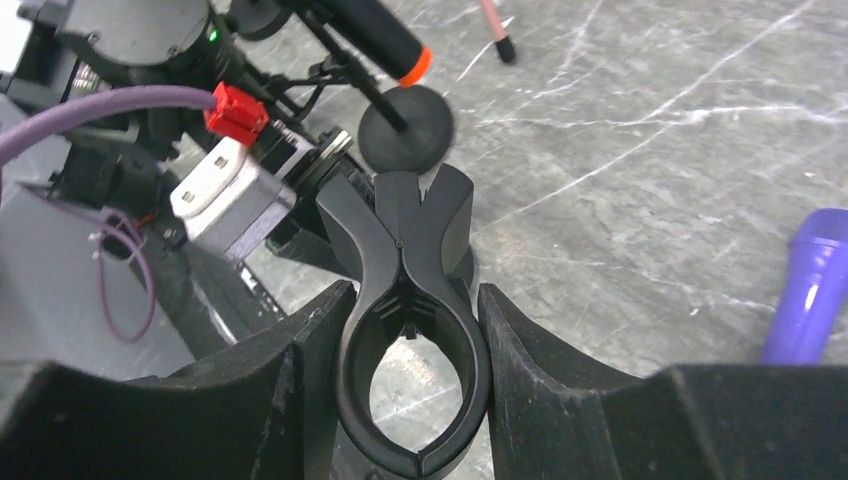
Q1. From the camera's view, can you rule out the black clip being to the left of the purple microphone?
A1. no

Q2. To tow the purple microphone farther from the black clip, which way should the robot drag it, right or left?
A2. right

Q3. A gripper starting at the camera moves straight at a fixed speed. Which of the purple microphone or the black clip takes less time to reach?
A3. the black clip

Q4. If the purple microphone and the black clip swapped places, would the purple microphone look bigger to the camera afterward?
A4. yes

